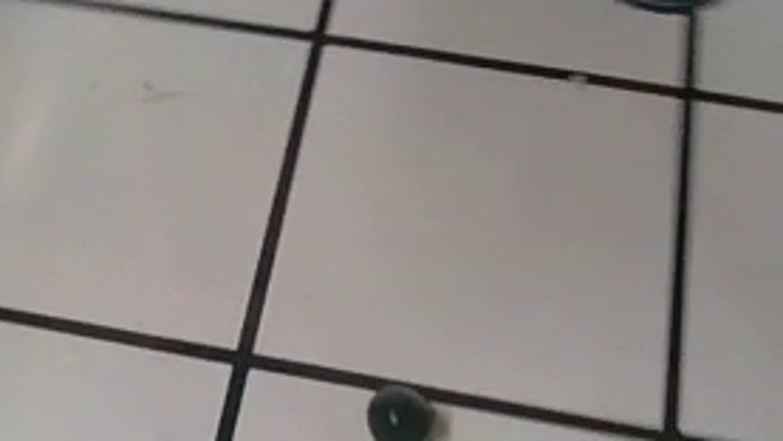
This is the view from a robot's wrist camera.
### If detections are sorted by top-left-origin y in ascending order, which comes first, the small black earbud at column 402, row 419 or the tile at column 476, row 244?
The tile

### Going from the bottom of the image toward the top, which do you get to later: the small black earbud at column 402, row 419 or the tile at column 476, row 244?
The tile

